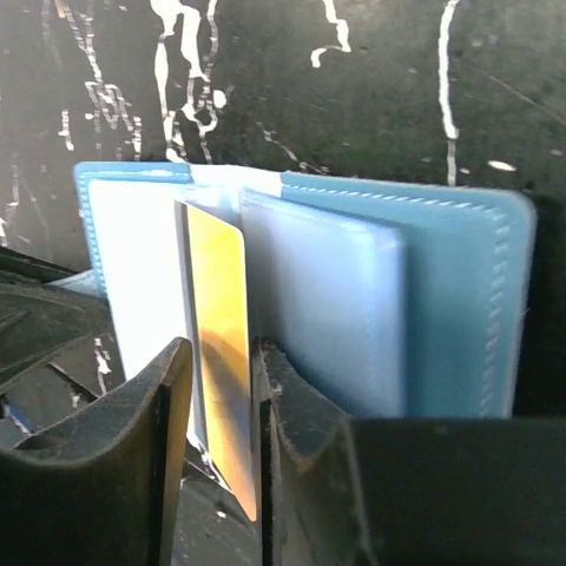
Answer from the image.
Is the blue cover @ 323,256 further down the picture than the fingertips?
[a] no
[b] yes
[a] no
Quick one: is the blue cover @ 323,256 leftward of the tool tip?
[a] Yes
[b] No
[b] No
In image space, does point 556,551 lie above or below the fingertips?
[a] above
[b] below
[b] below
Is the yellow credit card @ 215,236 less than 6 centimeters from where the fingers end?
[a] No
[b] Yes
[b] Yes
